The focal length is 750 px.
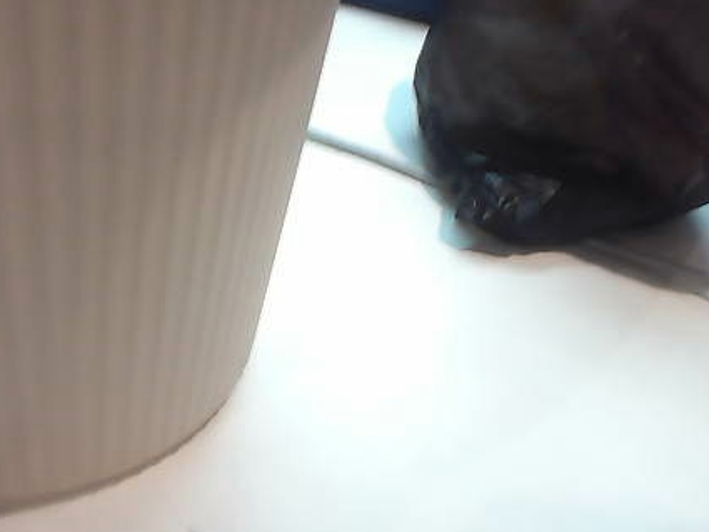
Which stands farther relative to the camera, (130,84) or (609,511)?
(609,511)

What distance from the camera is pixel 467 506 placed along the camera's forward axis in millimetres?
316

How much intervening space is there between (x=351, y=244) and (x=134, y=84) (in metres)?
0.271

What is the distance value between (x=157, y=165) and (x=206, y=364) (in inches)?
4.18

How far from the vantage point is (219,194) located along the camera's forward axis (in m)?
0.232

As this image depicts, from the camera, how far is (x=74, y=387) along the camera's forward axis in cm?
24.9

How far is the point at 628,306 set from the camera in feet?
1.497

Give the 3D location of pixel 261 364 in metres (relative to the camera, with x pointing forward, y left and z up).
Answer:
(0.360, 0.044, -0.046)

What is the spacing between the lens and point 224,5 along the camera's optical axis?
0.186 metres

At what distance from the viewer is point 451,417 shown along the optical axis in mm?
355

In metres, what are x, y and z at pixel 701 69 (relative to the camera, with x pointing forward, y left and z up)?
(0.428, -0.201, 0.114)

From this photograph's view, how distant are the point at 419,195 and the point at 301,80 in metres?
0.280

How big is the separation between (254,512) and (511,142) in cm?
28.9

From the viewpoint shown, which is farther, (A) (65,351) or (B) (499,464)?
(B) (499,464)

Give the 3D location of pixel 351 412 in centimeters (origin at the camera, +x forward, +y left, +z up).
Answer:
(34.6, 0.1, -6.7)

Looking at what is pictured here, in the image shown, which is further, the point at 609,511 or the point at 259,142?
the point at 609,511

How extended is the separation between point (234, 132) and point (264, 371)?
16.3cm

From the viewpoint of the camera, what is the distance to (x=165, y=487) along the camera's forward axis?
299 millimetres

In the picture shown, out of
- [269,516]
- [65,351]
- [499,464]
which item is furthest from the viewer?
[499,464]

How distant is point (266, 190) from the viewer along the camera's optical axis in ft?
0.838

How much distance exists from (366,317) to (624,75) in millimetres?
205

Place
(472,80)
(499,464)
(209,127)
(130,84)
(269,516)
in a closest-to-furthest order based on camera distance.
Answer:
(130,84)
(209,127)
(269,516)
(499,464)
(472,80)

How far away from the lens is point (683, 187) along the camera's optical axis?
47.8cm
